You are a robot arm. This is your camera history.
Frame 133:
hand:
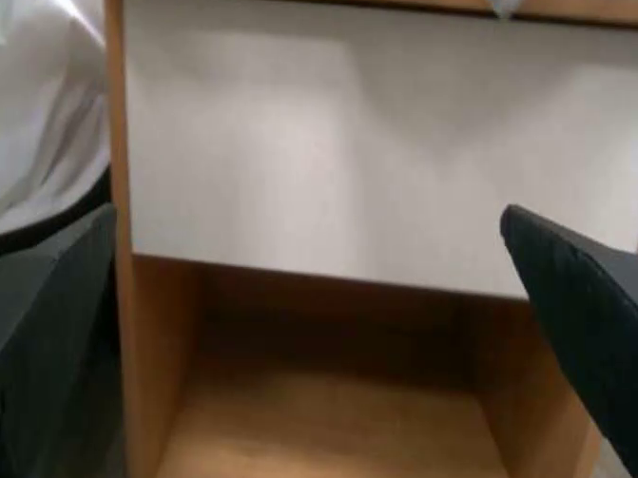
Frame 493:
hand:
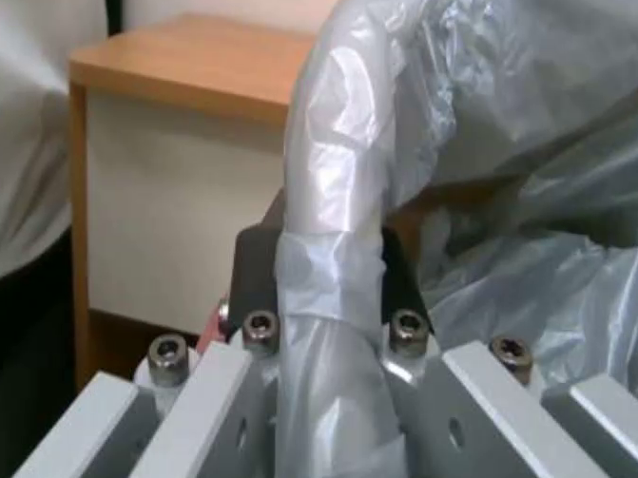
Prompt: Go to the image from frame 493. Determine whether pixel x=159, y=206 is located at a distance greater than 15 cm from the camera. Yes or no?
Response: Yes.

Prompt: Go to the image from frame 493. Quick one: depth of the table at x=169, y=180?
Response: 32 cm from the camera.

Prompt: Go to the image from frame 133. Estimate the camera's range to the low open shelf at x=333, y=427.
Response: 56 cm from the camera.

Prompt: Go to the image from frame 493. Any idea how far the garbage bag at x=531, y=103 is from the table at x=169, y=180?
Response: Close to 24 cm.

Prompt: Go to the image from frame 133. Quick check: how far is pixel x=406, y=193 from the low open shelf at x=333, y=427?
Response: roughly 31 cm

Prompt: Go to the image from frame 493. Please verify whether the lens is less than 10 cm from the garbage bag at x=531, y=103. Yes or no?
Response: No.

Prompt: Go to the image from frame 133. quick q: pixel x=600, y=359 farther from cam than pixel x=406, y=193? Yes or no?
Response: No.

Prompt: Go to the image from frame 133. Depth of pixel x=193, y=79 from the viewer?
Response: 29 cm from the camera.

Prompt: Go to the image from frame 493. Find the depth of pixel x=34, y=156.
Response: It's 39 cm away.

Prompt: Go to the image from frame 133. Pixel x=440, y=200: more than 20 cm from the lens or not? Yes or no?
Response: Yes.

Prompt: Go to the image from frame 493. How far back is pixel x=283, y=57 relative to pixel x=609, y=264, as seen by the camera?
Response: Looks like 26 cm.

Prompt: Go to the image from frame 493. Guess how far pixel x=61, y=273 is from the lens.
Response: I'd estimate 52 cm.

